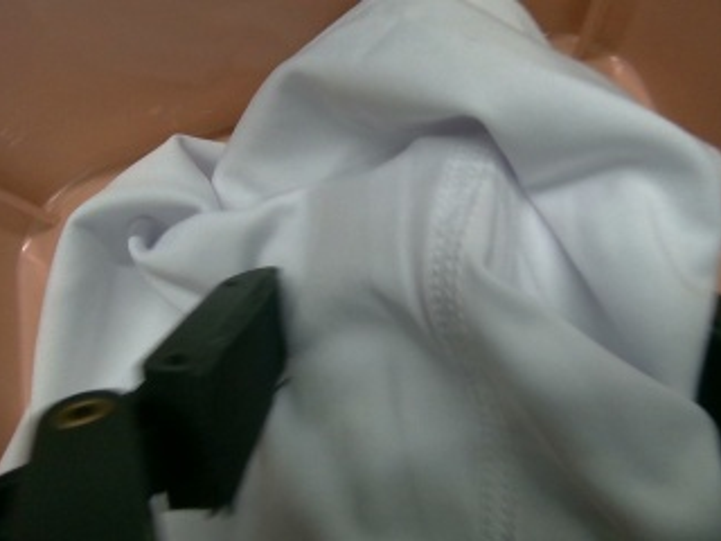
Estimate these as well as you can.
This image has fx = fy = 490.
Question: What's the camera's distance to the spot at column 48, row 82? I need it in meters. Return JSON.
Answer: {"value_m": 0.114}

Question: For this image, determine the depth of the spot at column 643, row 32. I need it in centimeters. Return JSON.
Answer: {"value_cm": 11.4}

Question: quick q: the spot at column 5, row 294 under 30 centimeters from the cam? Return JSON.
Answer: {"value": true}

